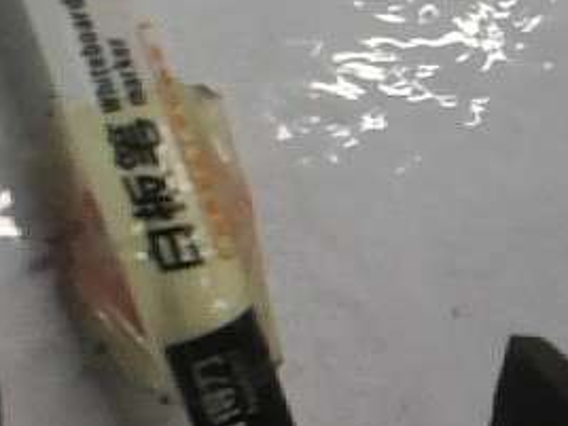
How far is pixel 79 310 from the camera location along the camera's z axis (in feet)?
0.478

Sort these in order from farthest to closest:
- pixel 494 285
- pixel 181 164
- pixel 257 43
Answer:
pixel 494 285
pixel 257 43
pixel 181 164

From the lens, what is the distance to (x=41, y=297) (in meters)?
0.143

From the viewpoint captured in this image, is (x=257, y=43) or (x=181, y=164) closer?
(x=181, y=164)

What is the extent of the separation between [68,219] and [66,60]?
24 millimetres

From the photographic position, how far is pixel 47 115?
141mm

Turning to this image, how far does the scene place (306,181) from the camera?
165 millimetres

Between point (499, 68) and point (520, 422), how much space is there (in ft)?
0.312

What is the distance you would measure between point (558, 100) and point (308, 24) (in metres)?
0.057

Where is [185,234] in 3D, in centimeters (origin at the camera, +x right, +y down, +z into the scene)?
(-1.2, 0.3, 13.1)

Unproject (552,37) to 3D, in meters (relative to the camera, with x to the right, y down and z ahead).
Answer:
(0.050, -0.033, 0.195)

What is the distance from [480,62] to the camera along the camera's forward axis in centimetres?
18.7

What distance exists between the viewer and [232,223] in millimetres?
141

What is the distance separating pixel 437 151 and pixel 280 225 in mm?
35

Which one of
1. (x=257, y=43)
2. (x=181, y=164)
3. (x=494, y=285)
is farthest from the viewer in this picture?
(x=494, y=285)

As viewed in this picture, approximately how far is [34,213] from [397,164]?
63 millimetres

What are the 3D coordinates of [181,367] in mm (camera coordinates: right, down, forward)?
(-13, 19, 133)

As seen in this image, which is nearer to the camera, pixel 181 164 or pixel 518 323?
pixel 181 164

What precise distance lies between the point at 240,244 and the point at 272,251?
21 millimetres

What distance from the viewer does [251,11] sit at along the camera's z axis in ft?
0.524

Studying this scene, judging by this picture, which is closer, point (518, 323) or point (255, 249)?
point (255, 249)

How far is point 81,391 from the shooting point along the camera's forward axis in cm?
14.5

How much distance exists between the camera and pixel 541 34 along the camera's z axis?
0.636ft
